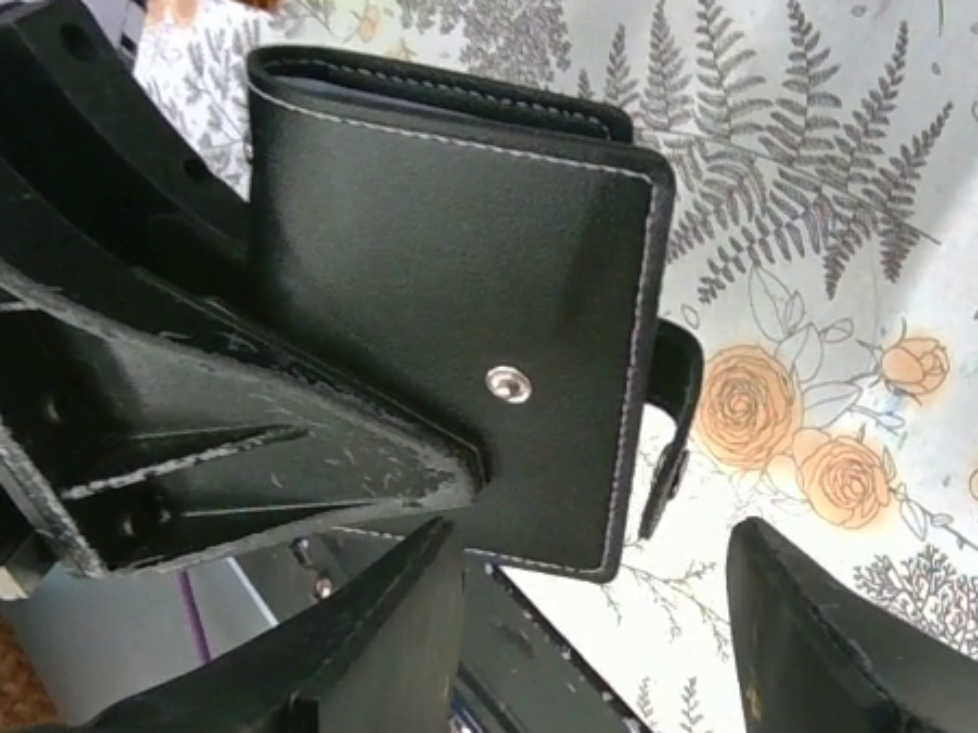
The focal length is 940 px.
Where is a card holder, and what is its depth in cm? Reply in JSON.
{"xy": [458, 194], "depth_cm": 15.3}
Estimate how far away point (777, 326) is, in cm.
28.9
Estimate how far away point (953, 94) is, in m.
0.252
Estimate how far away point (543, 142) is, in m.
0.146
